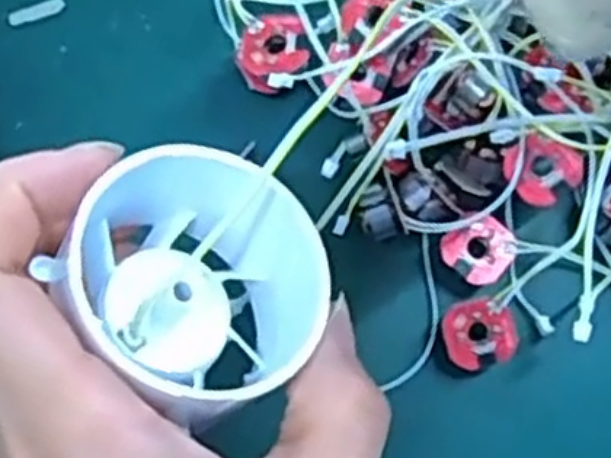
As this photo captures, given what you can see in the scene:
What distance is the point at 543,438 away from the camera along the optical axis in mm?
304

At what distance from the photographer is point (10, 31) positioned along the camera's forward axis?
31.0 centimetres

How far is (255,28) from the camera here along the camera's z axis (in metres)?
0.294

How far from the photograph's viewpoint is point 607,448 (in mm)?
305

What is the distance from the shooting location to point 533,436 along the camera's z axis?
0.997 feet

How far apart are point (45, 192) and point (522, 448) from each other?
181mm

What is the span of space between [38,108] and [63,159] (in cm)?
13.2

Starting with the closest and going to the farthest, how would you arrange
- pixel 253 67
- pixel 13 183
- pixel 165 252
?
pixel 13 183, pixel 165 252, pixel 253 67

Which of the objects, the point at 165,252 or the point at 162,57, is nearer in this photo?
the point at 165,252

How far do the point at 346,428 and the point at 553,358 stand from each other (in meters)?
0.138

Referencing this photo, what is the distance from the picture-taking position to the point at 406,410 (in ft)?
0.980

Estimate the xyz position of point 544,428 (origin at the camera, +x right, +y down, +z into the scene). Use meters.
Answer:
(0.070, 0.059, 0.304)

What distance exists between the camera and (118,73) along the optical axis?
312 millimetres

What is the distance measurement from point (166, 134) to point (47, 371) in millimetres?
154

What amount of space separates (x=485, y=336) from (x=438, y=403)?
2.5 cm

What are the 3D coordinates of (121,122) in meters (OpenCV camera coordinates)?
(-0.055, -0.032, 0.308)

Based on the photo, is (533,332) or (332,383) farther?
(533,332)

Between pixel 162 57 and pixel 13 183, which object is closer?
pixel 13 183

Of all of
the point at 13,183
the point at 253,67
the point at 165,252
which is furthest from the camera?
the point at 253,67

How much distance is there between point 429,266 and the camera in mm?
304

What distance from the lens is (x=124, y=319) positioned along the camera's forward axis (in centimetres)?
20.3

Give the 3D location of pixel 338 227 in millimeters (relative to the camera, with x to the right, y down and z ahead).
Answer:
(9, 0, 297)

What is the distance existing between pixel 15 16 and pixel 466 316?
0.162m
